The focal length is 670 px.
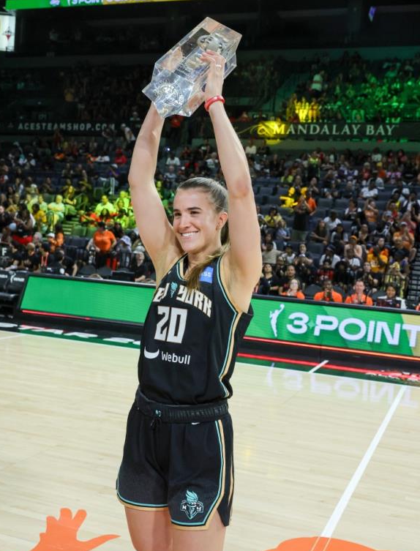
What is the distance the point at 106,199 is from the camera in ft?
58.6

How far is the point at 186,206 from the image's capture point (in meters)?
2.34

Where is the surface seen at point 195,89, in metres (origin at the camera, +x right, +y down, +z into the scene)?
(-0.06, -0.69, 2.47)

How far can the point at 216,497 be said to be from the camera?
218 centimetres

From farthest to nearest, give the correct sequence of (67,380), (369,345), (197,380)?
1. (369,345)
2. (67,380)
3. (197,380)

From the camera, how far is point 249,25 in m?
26.3

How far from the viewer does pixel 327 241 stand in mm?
14523

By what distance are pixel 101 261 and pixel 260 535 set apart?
440 inches

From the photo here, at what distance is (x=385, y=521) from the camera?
4.36 meters

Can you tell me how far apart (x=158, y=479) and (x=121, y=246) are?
1269cm

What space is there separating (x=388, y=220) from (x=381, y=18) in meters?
13.3

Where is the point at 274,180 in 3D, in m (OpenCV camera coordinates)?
(1.80, -2.64, 18.49)

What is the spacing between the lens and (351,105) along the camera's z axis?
69.5 feet

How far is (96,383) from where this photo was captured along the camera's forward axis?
7.88 meters

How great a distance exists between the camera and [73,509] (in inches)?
167

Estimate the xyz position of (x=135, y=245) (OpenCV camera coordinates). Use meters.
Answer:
(-1.69, -0.68, 15.12)

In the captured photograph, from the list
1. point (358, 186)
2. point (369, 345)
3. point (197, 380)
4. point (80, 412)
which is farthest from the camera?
point (358, 186)

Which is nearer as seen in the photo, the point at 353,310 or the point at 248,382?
the point at 248,382

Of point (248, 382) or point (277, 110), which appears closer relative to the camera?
point (248, 382)

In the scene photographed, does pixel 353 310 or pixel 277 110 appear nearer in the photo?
pixel 353 310

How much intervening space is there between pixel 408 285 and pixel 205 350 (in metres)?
12.0

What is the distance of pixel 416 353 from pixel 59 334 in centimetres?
572

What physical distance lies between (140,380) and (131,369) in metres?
6.64
